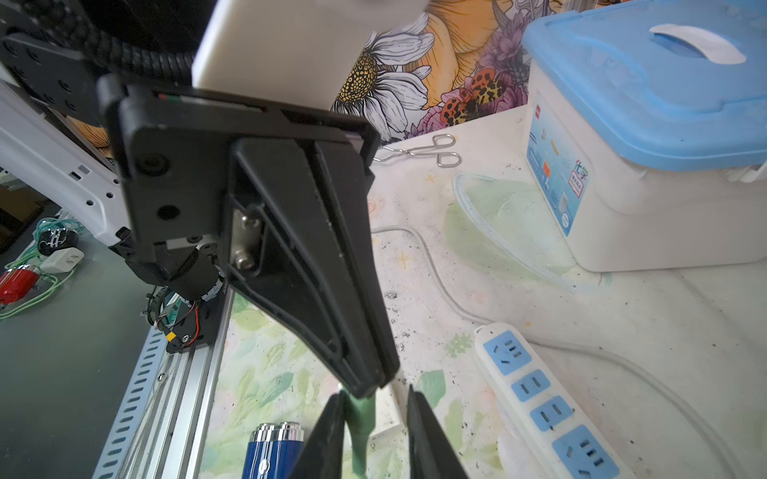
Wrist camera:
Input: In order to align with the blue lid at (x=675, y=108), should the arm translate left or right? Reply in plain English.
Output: Right, I think.
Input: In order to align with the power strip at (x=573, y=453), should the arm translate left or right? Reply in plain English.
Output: Right, I think.
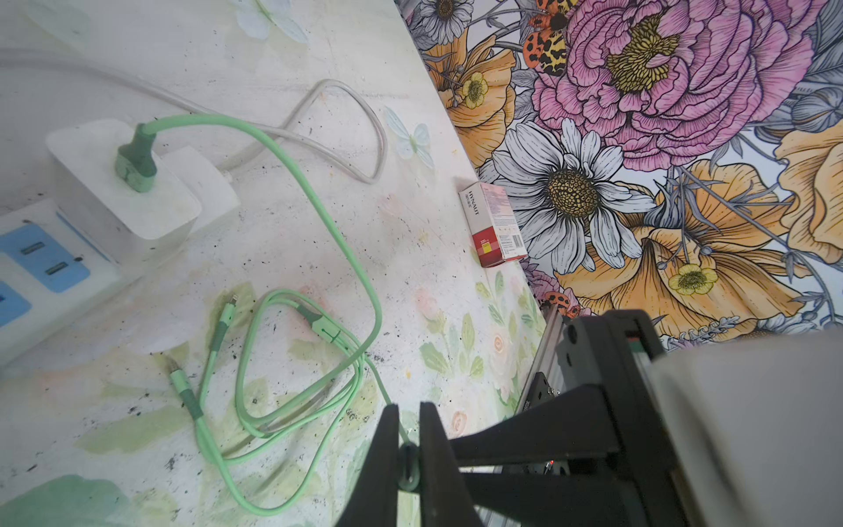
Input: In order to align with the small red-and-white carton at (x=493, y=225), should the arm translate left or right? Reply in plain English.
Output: Right, I think.
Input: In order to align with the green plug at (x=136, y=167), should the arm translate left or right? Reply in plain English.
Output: Left, I think.
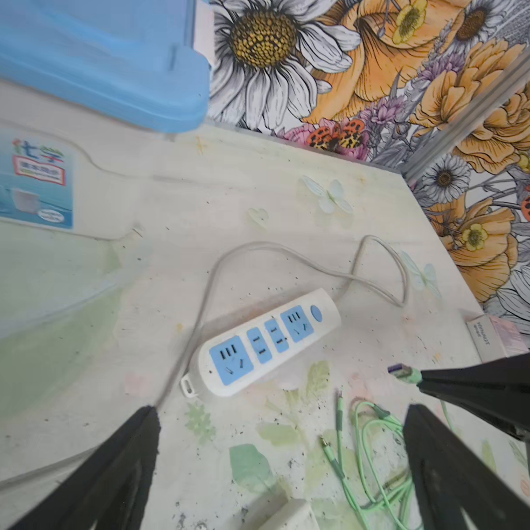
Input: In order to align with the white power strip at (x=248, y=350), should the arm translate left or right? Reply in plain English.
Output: Left, I think.
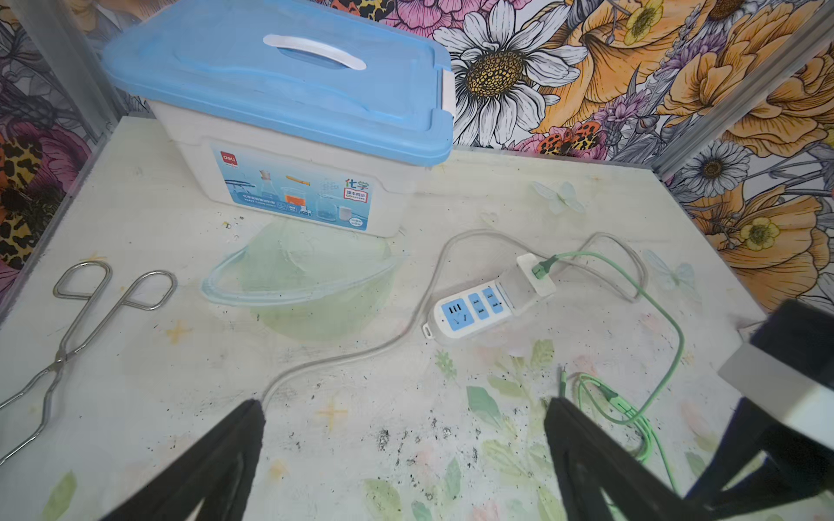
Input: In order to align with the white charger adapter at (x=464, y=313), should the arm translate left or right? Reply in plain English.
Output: Right, I think.
